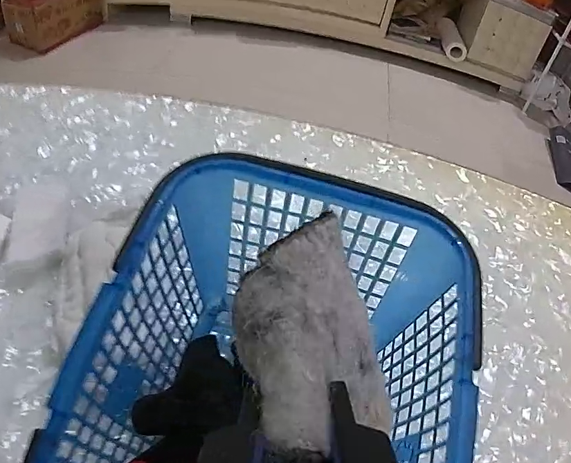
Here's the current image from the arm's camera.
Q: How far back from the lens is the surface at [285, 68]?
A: 1.34m
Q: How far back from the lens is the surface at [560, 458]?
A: 0.25m
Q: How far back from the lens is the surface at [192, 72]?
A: 1.27m
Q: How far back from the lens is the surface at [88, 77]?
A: 1.23m
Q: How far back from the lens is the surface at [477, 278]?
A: 0.20m
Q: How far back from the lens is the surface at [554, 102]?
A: 1.43m
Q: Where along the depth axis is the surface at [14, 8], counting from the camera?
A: 1.22m
